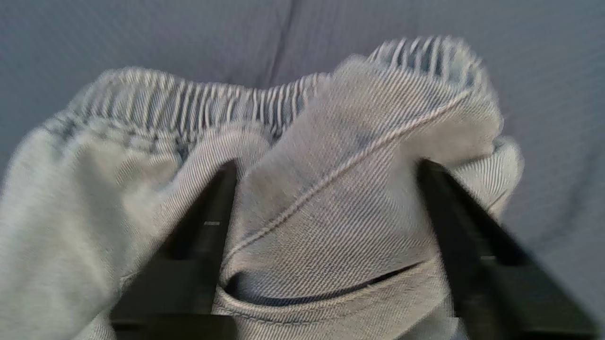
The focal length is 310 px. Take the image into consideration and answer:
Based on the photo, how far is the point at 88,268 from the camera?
0.150 m

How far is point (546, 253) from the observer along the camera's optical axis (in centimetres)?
15.5

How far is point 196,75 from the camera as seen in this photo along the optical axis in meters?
0.192

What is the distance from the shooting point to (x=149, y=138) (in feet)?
0.506

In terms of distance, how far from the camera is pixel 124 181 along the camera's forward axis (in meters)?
0.158

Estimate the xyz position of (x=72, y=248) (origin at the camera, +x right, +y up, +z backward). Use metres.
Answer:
(-0.115, -0.038, -0.150)

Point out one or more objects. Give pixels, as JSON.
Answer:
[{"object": "pocket slit", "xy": [328, 297]}]

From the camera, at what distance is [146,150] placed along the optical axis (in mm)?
154

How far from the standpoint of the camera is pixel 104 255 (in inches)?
6.04

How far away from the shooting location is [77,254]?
0.151 m

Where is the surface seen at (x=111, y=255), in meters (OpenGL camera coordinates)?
(-0.098, -0.042, -0.154)
